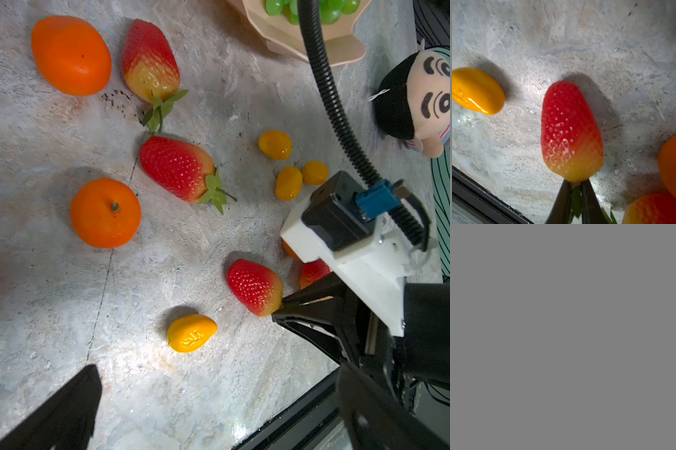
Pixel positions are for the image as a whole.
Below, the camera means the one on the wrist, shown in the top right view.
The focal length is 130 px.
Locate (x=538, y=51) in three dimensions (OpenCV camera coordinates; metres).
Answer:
(-0.017, -0.038, 0.085)

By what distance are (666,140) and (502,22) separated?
13.2 cm

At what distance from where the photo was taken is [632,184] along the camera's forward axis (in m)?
0.098

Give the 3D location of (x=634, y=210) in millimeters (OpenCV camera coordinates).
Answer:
(50, 65, 85)

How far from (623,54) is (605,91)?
2.3 cm

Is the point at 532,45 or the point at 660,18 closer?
the point at 660,18

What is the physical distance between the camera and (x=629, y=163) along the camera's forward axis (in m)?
0.093

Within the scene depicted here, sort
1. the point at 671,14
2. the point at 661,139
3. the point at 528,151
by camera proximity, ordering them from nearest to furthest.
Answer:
the point at 671,14
the point at 661,139
the point at 528,151

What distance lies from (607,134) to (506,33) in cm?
9.6

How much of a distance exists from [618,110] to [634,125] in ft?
0.049

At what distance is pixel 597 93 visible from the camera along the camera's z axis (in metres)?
0.083

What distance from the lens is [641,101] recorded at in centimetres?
7.7

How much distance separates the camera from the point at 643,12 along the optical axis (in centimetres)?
6.3

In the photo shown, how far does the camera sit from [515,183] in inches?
5.41

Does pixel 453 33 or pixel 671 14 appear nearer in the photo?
pixel 671 14

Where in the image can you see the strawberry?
(571,131)

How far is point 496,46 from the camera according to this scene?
0.093m

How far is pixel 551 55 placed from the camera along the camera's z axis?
0.084m
